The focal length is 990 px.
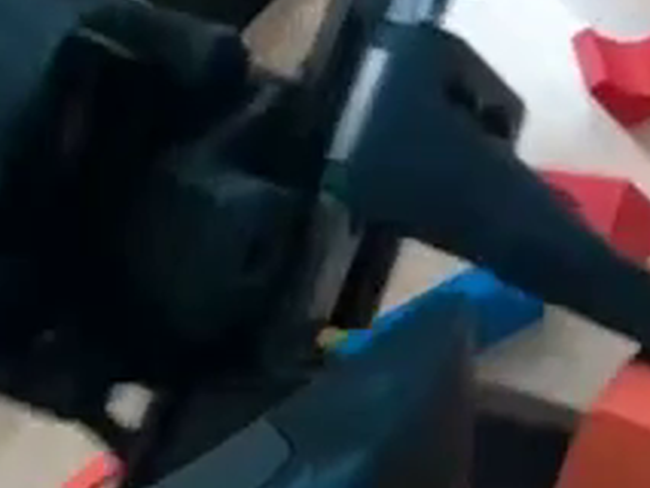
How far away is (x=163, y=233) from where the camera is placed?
15.0cm

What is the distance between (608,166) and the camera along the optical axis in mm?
366

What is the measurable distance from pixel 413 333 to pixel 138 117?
2.91 inches

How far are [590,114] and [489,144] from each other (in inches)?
10.09

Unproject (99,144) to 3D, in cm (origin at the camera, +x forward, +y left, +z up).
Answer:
(15.3, 3.1, 1.5)

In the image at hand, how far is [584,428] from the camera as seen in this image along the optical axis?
12.2 cm

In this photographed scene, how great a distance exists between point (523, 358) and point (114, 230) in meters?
0.232

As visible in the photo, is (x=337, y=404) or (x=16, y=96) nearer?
(x=337, y=404)

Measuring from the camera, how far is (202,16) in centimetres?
56.8

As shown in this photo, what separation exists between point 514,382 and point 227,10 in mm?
305

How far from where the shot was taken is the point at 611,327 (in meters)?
0.141

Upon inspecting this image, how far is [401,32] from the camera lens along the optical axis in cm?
13.8

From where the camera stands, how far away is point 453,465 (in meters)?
0.093

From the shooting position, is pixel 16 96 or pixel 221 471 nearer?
pixel 221 471

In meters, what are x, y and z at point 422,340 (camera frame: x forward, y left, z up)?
(0.090, -0.009, -0.009)

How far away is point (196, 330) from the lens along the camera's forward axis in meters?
0.152

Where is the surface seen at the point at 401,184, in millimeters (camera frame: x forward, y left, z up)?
(140, -11, 8)

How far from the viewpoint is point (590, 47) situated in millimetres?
360

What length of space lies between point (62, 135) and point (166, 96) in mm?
16
